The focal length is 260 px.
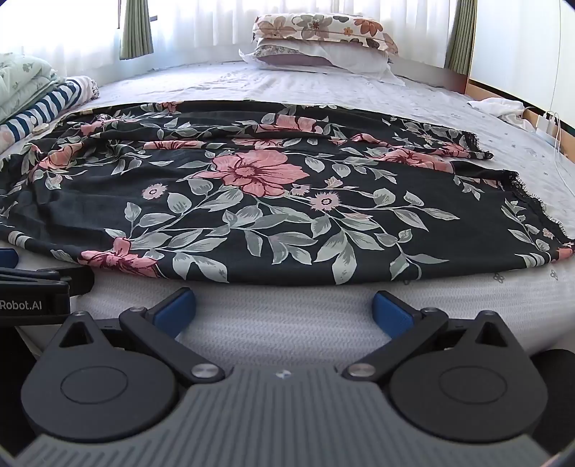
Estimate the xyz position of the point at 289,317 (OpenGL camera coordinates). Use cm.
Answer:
(0.3, -4.7, -13.6)

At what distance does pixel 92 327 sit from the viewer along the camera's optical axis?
6.4cm

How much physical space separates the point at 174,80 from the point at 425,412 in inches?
47.04

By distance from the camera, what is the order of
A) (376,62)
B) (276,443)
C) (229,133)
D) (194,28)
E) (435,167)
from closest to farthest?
(276,443), (435,167), (229,133), (376,62), (194,28)

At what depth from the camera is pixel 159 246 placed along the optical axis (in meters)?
0.173

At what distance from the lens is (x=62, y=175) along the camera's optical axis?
9.81 inches

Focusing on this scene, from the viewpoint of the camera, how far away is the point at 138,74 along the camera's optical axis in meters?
1.500

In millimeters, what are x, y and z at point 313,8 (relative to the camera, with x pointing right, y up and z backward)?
(177, 1348, -1243)

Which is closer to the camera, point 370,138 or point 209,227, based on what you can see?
point 209,227

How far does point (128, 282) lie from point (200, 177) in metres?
0.128

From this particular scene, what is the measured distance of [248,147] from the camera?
0.302m

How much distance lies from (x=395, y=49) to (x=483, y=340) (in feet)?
4.430

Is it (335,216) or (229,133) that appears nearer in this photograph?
(335,216)

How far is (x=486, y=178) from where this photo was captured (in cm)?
29.4

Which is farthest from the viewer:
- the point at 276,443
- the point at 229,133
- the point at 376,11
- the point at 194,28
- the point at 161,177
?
the point at 194,28

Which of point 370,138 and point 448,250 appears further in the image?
point 370,138

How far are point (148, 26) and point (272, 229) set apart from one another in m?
1.955

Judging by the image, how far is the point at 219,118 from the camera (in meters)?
0.393

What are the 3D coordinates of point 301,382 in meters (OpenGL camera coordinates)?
(0.004, -0.034, -0.052)

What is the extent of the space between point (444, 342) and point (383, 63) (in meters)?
1.345

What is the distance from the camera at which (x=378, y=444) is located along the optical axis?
1.31 inches

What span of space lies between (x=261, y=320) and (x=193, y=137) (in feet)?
0.907

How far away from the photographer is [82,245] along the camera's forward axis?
16.3cm
